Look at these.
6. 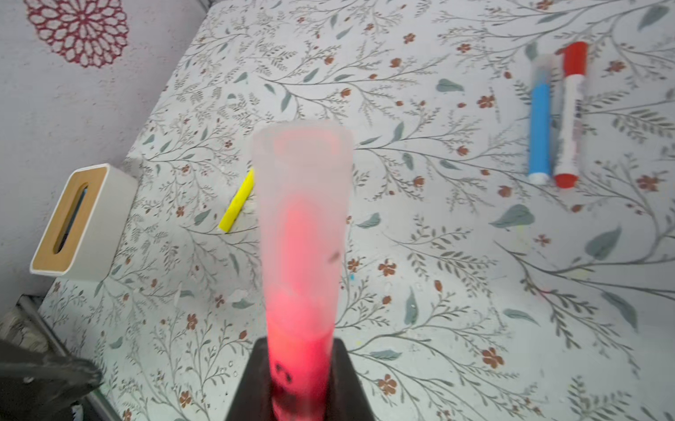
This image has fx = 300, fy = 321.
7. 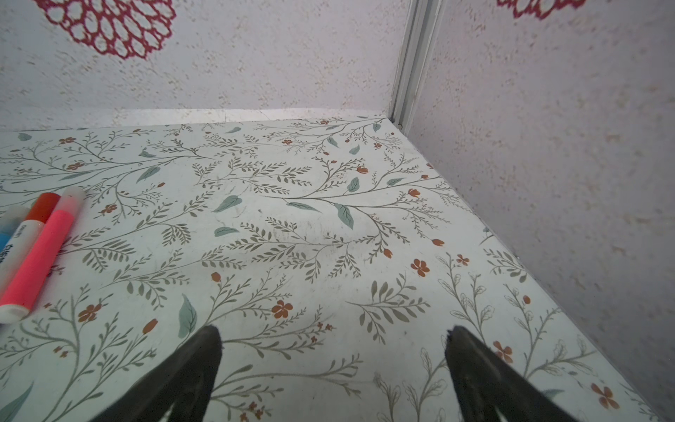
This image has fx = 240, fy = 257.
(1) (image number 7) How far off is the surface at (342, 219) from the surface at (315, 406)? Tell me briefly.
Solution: Approximately 15.1 centimeters.
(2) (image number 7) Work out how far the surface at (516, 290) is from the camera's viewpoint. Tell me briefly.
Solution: Depth: 20.8 centimeters.
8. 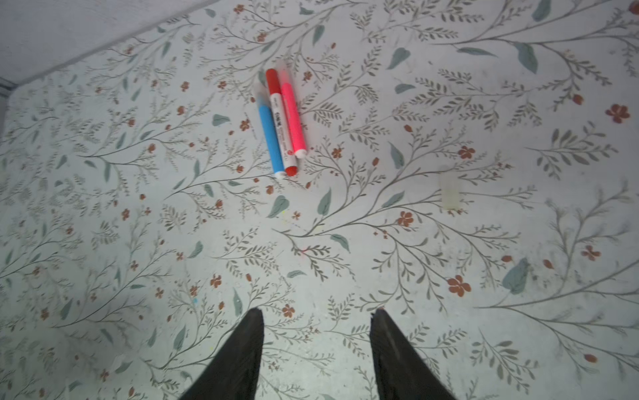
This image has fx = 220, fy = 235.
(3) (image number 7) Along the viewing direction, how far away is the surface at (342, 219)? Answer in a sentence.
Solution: The depth is 25.5 centimeters.
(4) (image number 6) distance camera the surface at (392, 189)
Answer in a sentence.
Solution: It's about 34.2 centimeters away.
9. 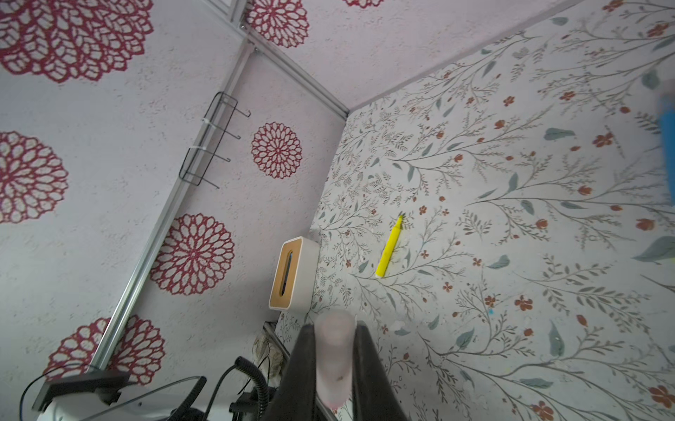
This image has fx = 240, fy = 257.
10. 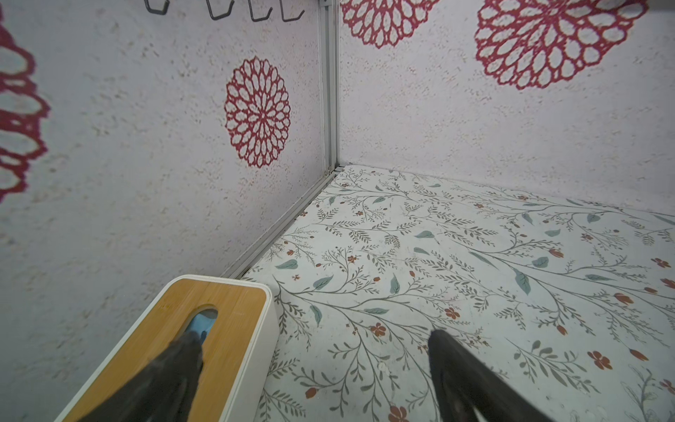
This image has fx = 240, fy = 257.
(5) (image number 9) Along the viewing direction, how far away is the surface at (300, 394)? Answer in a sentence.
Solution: The camera is 6.1 centimeters from the surface at (300, 394).
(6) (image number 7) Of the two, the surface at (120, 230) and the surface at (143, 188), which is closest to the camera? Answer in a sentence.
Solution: I'd say the surface at (120, 230).
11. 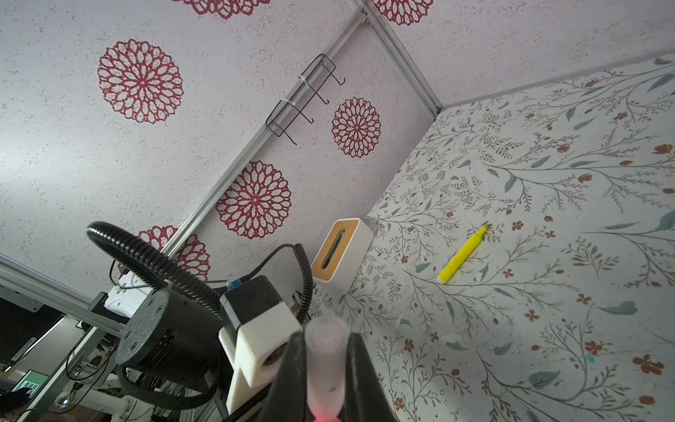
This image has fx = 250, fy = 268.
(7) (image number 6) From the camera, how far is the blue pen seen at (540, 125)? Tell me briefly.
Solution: Around 30.1 centimeters.
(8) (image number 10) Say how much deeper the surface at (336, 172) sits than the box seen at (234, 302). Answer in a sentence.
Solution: The surface at (336, 172) is farther by 39.5 centimeters.
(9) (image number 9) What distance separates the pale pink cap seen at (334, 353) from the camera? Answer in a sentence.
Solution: Its depth is about 8.6 centimeters.
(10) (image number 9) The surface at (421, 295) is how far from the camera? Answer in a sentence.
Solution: That's 38.1 centimeters.
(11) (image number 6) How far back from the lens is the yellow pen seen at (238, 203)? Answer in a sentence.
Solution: The depth is 39.8 centimeters.
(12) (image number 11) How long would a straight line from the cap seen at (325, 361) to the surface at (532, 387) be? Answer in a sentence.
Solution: I get 33.4 centimeters.
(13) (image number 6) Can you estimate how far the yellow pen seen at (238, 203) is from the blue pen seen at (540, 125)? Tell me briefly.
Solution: Roughly 34.7 centimeters.
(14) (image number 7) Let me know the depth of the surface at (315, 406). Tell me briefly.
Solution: 14.3 centimeters.
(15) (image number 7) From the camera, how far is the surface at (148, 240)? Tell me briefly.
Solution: Close to 21.9 centimeters.
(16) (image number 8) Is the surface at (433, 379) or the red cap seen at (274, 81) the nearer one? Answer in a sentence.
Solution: It's the surface at (433, 379).
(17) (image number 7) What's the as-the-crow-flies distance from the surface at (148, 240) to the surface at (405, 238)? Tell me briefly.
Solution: About 24.7 centimeters apart.
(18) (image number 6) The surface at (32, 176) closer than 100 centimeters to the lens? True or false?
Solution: true
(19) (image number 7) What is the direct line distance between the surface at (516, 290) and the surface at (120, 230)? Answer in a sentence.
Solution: They're about 36.9 centimeters apart.
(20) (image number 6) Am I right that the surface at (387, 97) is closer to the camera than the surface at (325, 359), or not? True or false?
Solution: false
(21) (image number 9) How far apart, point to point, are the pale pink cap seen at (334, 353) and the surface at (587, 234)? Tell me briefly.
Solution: Around 32.5 centimeters, point to point.
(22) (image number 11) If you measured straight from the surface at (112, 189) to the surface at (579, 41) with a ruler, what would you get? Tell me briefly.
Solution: roughly 102.6 centimeters
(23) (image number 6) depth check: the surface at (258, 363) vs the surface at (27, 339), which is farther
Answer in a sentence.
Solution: The more distant is the surface at (27, 339).
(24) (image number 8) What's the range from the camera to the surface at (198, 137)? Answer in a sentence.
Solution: I'd say 33.8 centimeters.
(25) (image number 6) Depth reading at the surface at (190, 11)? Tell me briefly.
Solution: Around 67.3 centimeters.
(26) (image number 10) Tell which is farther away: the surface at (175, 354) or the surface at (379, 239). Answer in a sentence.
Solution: That's the surface at (379, 239).
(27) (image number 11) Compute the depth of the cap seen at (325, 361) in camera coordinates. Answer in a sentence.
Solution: It's about 7.9 centimeters away.
